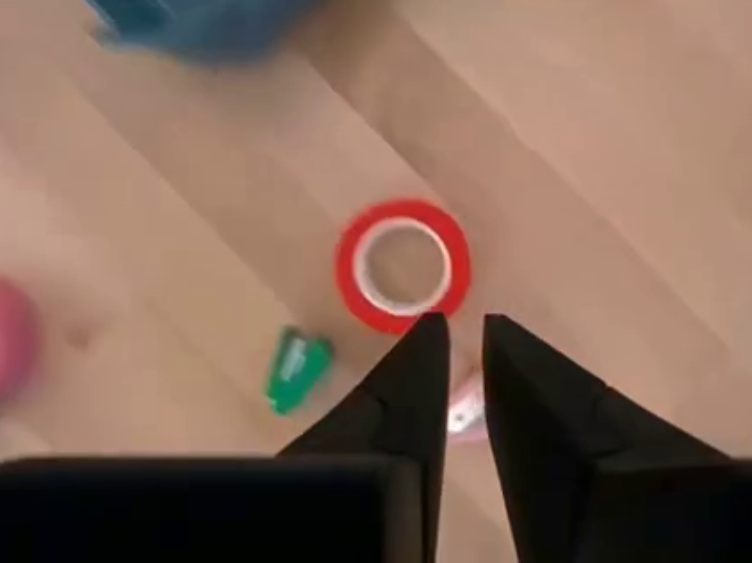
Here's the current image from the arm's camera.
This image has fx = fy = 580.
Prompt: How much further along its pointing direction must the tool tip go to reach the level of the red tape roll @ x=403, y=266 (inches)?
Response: 6.6

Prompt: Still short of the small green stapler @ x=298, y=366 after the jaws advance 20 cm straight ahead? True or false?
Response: False.

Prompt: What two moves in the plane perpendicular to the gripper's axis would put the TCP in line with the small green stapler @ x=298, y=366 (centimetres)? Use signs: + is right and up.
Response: -6.6, -9.6

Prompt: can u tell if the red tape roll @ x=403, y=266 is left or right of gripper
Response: left

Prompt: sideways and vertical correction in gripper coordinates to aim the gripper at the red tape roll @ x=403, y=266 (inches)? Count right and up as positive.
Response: -0.6, -2.2

